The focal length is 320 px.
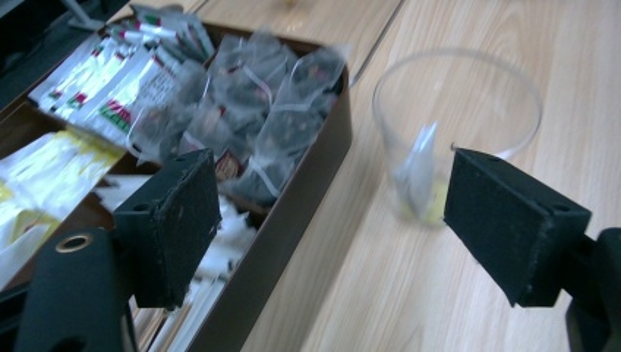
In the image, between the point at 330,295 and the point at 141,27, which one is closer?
the point at 330,295

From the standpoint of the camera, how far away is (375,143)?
25.2 cm

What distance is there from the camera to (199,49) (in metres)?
0.27

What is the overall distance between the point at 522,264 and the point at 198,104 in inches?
8.29

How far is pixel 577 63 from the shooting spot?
0.26 m

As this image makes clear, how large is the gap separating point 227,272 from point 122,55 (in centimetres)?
22.5

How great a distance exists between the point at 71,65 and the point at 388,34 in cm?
29.6

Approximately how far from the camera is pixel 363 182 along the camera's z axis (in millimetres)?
236

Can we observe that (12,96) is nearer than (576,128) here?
No

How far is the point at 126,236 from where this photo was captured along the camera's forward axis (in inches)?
2.69

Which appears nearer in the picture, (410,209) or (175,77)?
(410,209)

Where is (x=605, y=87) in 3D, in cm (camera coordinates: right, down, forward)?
(22.7, -6.9, 24.4)

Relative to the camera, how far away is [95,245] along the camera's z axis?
2.54 inches

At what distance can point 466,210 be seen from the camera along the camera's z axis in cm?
9.2

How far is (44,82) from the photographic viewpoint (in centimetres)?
26.8

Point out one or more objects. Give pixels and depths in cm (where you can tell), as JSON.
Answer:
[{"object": "dark compartment box", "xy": [293, 213], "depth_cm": 19.4}, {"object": "clear plastic cup", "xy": [459, 125]}]

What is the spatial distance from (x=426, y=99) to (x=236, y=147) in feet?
0.54

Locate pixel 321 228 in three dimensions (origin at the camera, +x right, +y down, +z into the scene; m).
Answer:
(0.008, 0.036, 0.223)
